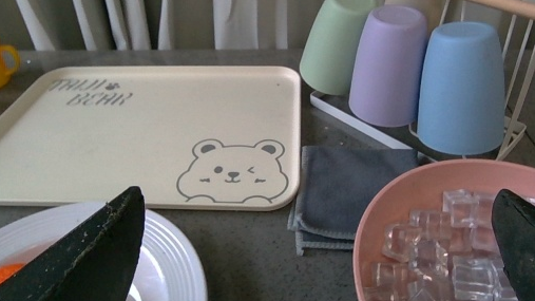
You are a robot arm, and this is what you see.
tool tip to the cup rack located at x=529, y=8 along axis	28.2 centimeters.
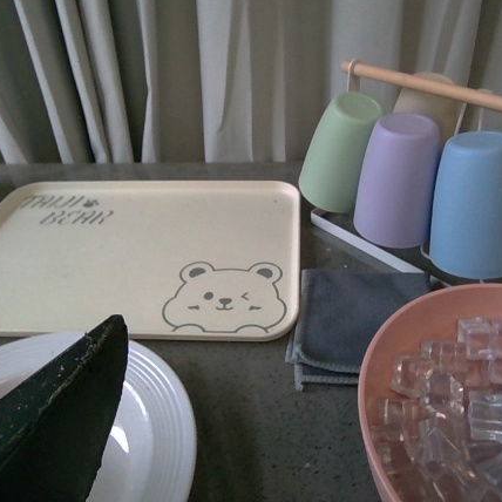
tool tip to the cup rack located at x=395, y=258 along axis	30.7 centimeters.
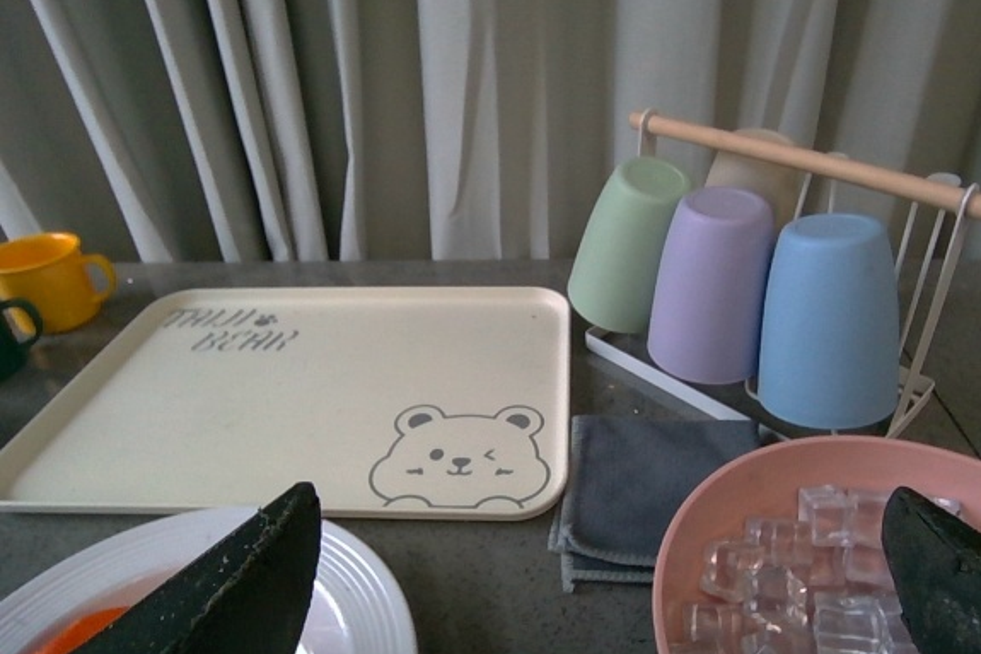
tool tip to the cup rack located at x=957, y=204 along axis	26.8 centimeters.
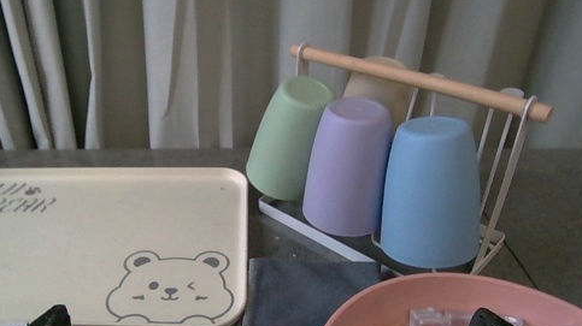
tool tip to the cup rack located at x=523, y=111 along axis	26.7 centimeters.
